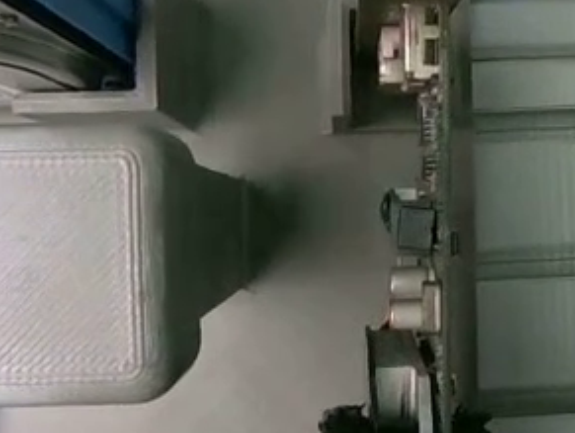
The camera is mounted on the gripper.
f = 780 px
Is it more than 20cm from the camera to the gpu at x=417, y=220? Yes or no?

no

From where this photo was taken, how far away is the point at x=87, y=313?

7.8cm

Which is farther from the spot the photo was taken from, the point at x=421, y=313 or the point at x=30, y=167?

the point at x=421, y=313

